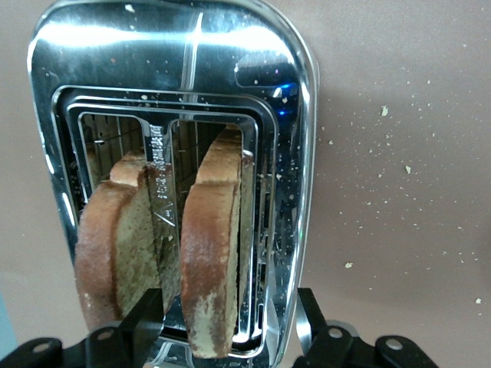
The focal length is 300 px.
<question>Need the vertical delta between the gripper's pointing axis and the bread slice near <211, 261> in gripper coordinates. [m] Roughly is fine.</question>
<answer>In the end effector frame, the vertical misalignment between the approach axis and the bread slice near <211, 261> is 0.04 meters up.</answer>
